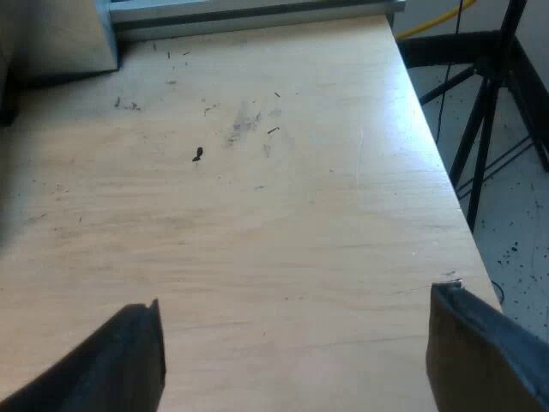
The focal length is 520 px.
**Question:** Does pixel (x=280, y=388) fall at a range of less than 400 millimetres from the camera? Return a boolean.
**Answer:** true

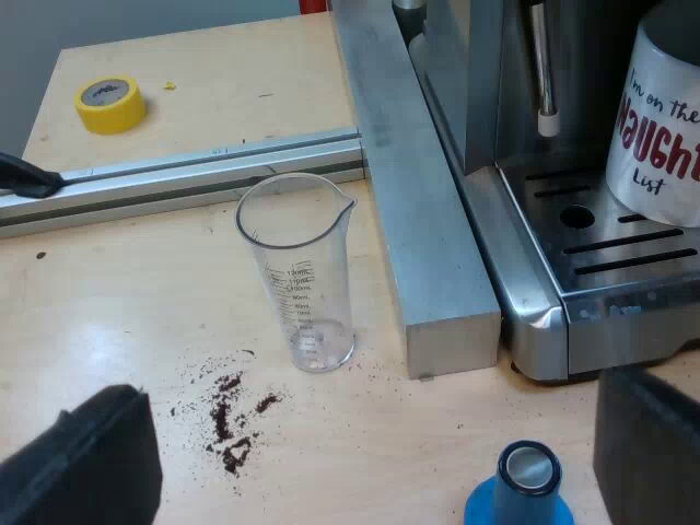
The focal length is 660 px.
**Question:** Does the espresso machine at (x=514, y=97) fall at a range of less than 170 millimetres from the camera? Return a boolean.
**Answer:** false

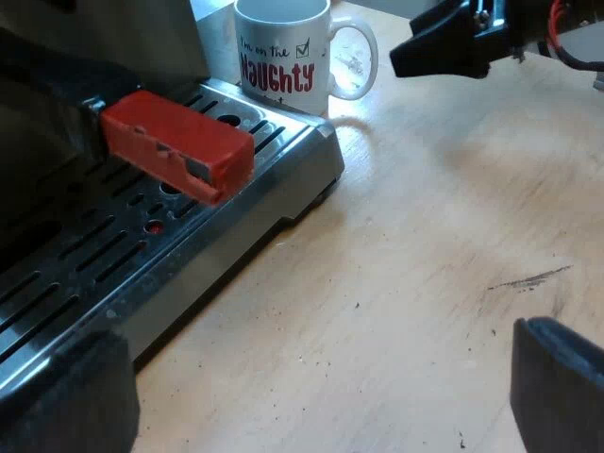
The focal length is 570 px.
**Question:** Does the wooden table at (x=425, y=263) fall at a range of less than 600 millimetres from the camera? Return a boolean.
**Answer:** true

